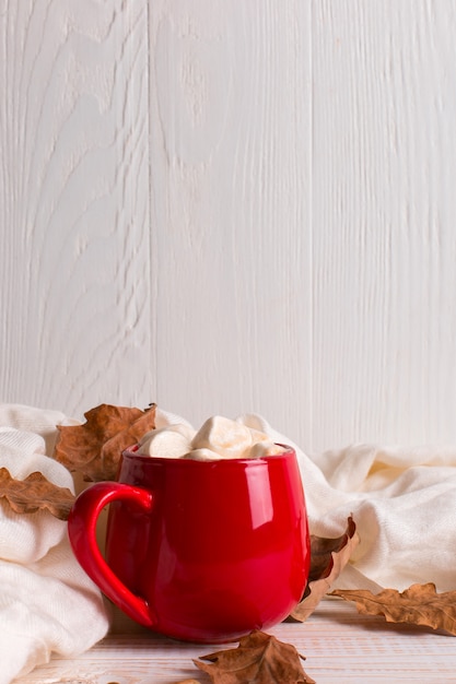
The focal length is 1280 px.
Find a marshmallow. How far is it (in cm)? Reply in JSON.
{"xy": [223, 437], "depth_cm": 65.4}
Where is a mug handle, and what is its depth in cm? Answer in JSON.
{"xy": [92, 549], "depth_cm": 61.7}
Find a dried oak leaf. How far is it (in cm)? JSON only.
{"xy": [325, 567], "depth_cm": 71.7}
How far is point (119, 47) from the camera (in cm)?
94.0
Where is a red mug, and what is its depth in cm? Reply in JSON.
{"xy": [199, 543], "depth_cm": 62.7}
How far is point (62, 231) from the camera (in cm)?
94.0
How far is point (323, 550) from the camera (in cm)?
73.2
